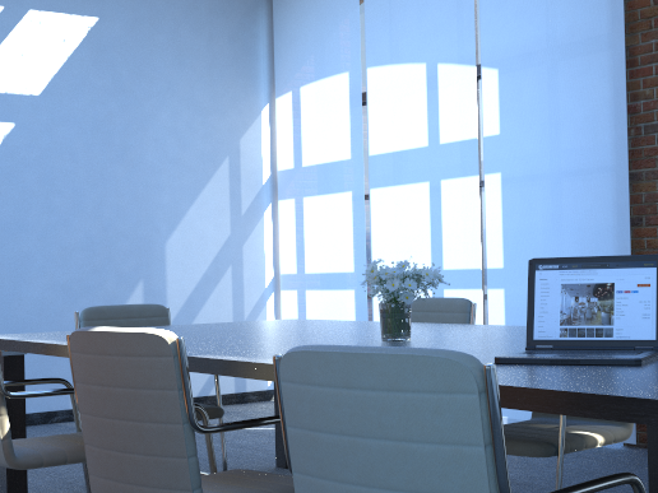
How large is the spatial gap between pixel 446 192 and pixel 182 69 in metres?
2.67

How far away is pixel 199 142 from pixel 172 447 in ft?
20.6

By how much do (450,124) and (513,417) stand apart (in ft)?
6.66

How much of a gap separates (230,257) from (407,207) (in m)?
1.90

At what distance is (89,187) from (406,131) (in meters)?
2.47

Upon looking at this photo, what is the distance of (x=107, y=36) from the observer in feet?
28.9

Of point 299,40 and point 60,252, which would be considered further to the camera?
point 299,40

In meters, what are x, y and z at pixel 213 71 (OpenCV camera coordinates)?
(-0.95, -1.43, 9.34)

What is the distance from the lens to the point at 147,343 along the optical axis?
3169mm

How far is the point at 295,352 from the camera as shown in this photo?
88.5 inches

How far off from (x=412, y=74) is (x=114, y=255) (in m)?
2.70

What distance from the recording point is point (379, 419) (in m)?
2.10

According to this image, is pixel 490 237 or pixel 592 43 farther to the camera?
pixel 490 237

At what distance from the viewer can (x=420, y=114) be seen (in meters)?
7.99

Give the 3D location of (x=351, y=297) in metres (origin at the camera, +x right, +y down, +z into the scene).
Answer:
(0.17, 0.39, 8.68)

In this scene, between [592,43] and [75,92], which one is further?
[75,92]

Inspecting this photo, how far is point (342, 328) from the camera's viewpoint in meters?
5.19

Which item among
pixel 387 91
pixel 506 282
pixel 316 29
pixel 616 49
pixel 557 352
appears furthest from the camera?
pixel 316 29

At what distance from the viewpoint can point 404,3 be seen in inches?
320

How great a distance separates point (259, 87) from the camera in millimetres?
9592

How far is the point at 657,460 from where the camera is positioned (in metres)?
4.09

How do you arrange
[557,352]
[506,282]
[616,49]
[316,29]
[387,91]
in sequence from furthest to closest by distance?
1. [316,29]
2. [387,91]
3. [506,282]
4. [616,49]
5. [557,352]

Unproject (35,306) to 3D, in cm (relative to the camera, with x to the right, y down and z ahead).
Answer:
(-217, 44, 841)
